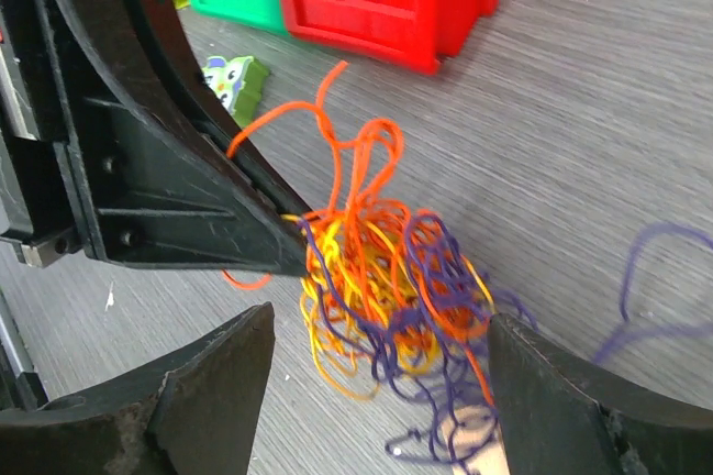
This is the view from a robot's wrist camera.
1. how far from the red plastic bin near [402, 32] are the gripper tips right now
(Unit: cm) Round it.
17
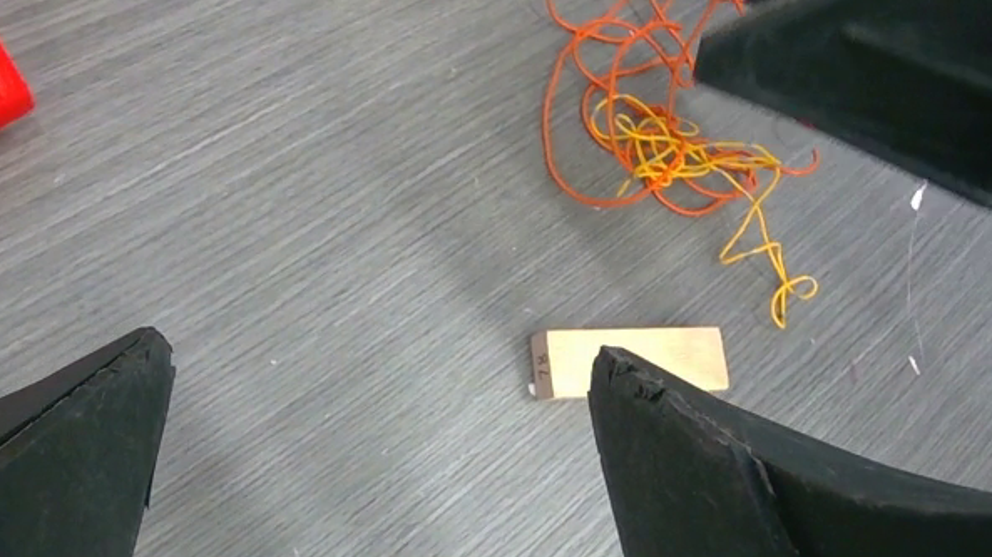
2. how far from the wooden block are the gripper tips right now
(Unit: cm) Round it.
17
